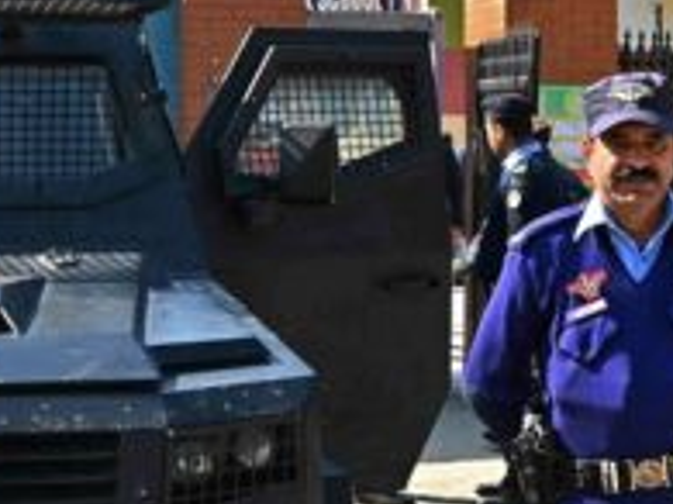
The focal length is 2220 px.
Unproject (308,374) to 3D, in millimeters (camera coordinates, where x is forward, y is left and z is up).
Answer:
(4260, 53, -235)

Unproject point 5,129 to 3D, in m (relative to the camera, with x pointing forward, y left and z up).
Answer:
(5.60, 0.84, 0.31)

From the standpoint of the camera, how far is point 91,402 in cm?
396

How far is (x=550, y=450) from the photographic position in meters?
4.36

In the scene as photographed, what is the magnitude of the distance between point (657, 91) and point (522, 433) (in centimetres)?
72

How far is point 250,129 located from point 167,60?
7185 mm

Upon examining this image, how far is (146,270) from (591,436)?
1.29 metres

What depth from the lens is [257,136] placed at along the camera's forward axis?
6034 mm

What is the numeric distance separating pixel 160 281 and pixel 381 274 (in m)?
1.03

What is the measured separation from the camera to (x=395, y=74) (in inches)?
249

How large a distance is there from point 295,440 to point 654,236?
833mm

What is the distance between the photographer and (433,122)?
20.6 ft

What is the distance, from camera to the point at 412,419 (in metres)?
6.09

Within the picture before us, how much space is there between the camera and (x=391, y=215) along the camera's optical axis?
19.9ft

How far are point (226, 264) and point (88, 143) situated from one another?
0.48 metres

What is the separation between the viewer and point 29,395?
3956mm

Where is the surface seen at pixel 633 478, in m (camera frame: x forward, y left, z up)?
(4.29, -0.57, -0.44)

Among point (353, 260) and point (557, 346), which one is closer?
point (557, 346)

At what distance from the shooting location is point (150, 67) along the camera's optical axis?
5.82 metres
